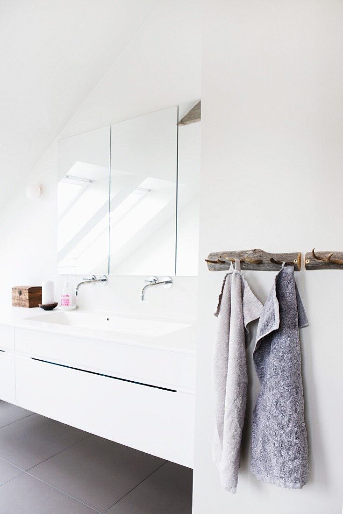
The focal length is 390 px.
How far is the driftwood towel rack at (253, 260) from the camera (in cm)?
123.8
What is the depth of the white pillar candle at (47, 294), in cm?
253.1
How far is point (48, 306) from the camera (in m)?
2.469
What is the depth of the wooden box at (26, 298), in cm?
260.5
